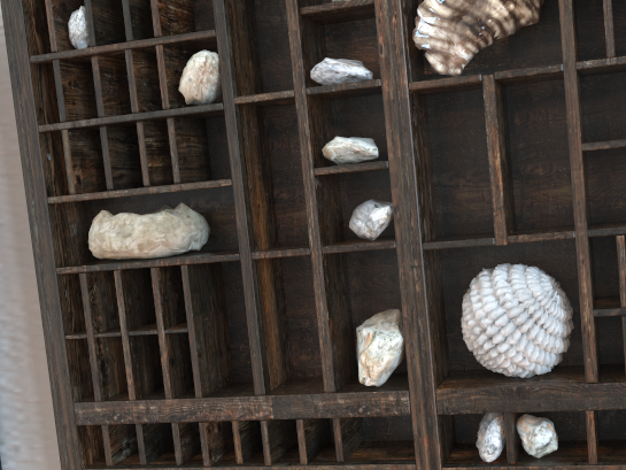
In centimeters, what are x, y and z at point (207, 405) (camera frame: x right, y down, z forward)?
(-6, 10, 60)

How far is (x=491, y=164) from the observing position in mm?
540

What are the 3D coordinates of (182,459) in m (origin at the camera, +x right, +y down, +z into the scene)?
(-0.08, 0.14, 0.61)

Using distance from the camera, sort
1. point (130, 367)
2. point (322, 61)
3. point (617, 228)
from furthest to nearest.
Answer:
point (130, 367) > point (322, 61) > point (617, 228)

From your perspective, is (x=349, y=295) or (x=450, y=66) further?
(x=349, y=295)

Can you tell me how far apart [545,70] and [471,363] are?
179 millimetres

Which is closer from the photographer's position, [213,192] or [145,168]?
[145,168]

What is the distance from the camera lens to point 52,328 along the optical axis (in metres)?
0.63

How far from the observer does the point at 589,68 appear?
522mm

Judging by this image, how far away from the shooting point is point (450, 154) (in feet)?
1.96

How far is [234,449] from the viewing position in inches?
23.6

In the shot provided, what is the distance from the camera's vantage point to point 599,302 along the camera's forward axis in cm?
55

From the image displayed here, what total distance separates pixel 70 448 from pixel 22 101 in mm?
213

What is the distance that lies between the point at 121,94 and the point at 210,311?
14cm

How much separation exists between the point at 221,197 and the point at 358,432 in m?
0.17

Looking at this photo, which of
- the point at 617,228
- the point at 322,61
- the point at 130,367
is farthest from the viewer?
the point at 130,367

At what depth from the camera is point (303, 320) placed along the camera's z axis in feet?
2.07

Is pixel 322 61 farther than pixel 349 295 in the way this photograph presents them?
No

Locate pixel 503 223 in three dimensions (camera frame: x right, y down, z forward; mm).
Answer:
(101, -6, 540)

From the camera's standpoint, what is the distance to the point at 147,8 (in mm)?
621

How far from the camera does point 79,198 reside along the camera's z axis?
0.61m

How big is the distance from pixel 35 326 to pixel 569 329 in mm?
367

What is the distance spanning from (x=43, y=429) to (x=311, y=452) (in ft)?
0.72
